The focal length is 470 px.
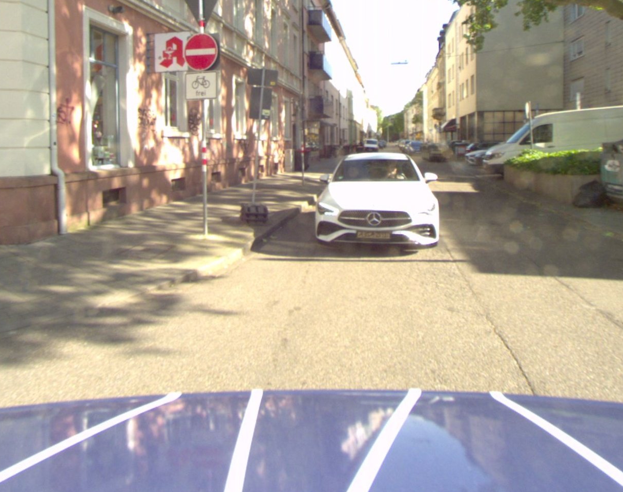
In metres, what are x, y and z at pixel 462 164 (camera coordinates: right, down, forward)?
(10.74, -6.06, 34.80)

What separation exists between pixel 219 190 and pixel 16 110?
25.3 ft

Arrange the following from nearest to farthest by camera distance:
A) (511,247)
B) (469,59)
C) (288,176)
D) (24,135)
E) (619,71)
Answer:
(24,135), (511,247), (288,176), (619,71), (469,59)

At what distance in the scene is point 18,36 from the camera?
5.48m

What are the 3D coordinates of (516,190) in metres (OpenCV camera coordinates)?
(7.18, -2.12, 17.55)

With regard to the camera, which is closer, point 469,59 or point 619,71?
point 619,71

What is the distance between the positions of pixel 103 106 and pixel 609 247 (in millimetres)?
9725

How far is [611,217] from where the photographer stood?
11817mm

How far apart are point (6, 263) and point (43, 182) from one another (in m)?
1.25

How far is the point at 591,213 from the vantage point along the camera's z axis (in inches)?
454

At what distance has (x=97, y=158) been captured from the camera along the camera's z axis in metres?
8.29

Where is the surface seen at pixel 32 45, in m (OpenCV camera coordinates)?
(-3.92, -2.75, 5.72)

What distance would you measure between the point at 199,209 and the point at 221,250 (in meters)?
3.61

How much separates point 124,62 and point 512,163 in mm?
15615

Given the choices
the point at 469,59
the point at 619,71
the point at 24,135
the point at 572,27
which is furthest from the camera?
the point at 469,59

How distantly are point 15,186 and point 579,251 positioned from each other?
891cm

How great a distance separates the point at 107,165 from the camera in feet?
27.9

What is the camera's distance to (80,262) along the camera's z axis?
6.08 m

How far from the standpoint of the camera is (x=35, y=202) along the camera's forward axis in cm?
618

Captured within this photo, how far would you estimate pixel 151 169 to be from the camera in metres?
9.48

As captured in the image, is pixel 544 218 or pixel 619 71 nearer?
pixel 544 218

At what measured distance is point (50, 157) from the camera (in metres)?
6.34

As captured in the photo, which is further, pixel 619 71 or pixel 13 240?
pixel 619 71
